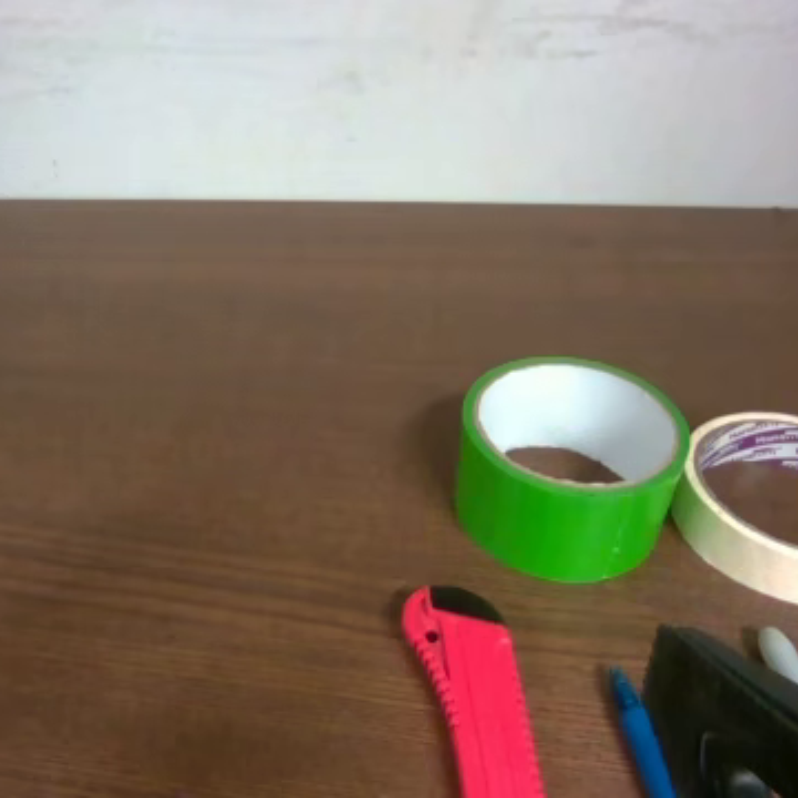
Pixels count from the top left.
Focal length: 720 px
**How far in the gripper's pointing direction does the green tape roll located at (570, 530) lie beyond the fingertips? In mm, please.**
157 mm

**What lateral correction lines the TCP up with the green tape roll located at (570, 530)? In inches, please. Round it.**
right: 4 in

